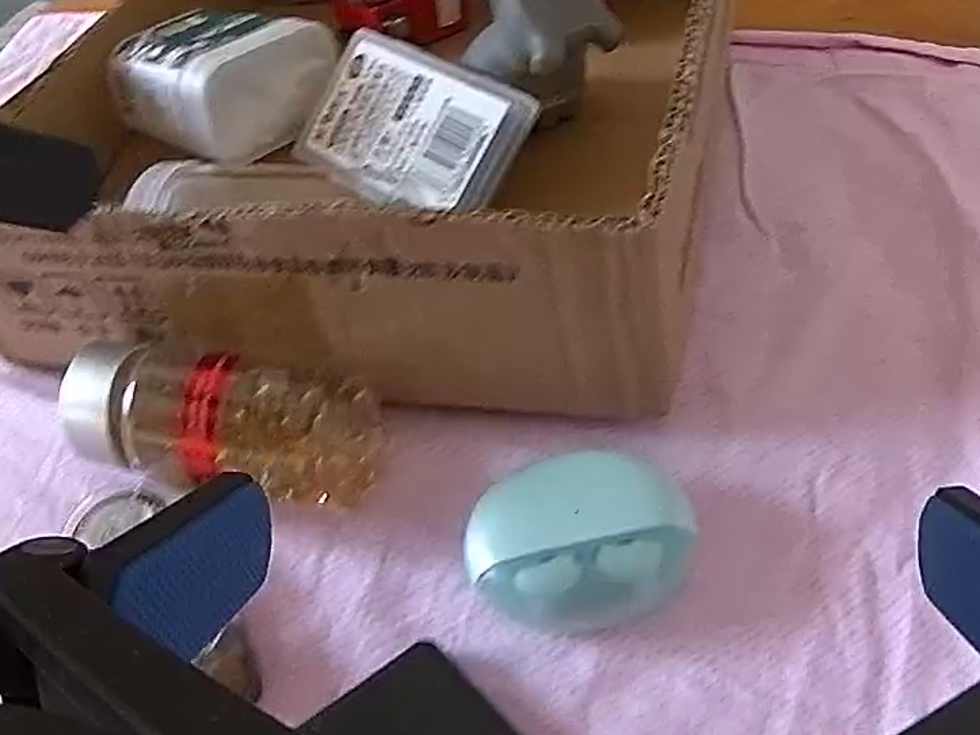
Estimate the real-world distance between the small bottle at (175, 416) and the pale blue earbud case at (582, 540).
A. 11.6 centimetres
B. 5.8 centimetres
A
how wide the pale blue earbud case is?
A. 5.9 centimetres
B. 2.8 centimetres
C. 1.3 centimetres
A
